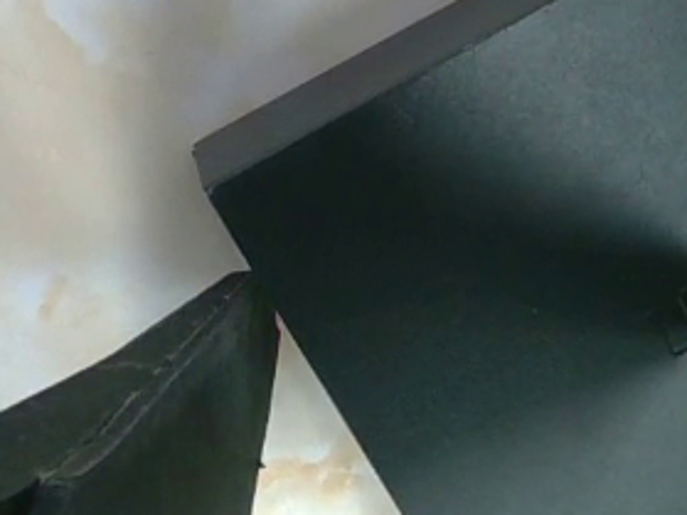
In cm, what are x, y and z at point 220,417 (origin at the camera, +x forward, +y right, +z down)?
(12.3, -1.3, 1.8)

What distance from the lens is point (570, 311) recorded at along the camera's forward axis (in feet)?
0.468

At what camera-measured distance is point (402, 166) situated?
0.132 m

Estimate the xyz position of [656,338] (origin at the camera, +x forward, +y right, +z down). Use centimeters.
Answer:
(14.6, 4.4, 1.1)

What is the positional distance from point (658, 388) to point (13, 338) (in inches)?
3.58

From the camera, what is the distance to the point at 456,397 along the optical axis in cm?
14.4

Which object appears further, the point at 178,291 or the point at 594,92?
the point at 178,291

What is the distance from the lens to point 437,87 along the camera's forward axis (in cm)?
12.9

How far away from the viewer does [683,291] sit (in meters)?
0.145

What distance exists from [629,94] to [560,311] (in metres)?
0.030

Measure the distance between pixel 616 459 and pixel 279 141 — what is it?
0.067 m

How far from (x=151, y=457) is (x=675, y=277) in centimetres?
7.8

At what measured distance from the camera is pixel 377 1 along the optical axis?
0.150 meters

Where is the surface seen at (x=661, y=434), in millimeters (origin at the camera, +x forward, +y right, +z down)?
(152, 46, 26)

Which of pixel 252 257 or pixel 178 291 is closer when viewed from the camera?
pixel 252 257

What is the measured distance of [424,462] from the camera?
0.479 feet

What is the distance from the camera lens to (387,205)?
13.3cm

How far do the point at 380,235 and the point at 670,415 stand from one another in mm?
52

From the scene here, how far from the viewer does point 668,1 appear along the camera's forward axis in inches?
5.16

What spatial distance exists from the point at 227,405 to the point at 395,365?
0.96 inches
